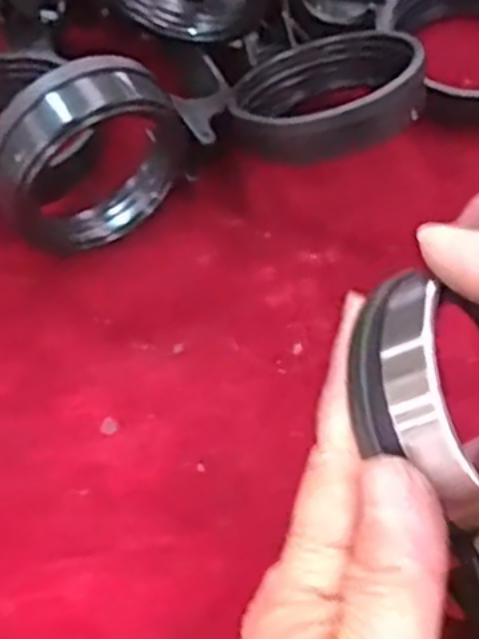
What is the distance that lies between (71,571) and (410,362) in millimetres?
128

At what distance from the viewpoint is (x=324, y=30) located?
1.142 ft

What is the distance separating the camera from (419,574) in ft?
0.513

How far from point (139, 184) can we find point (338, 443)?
0.162 metres

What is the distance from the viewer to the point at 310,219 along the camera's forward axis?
32.2 centimetres

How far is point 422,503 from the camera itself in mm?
162

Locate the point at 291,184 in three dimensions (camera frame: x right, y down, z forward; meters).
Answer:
(0.021, -0.051, 0.329)

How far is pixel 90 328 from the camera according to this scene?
0.301m

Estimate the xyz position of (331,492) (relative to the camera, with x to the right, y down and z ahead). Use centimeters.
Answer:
(2.1, 3.9, 17.4)

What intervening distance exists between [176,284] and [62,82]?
0.254 feet

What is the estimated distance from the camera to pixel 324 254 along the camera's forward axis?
0.314 metres

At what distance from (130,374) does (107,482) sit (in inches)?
1.63

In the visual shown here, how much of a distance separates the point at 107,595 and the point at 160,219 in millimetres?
146

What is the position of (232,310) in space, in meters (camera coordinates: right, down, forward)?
(-0.002, -0.002, 0.304)

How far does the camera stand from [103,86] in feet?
0.938

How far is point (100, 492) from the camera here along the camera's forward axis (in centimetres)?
26.9

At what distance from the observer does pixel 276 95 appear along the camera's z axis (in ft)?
1.071
